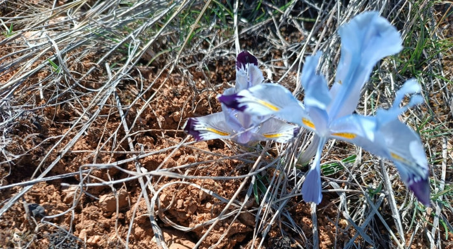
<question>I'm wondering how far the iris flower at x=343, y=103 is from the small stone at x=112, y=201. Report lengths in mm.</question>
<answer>Straight line: 90 mm.</answer>
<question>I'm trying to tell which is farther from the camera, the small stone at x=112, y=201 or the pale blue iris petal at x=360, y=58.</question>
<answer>The small stone is the more distant one.</answer>
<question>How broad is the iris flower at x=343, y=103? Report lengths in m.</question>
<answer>My estimate is 0.064 m.</answer>
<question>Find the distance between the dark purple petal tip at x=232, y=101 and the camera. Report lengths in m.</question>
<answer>0.190 m.</answer>
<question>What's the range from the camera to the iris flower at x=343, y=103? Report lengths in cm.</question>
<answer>Maybe 18.8 cm.</answer>
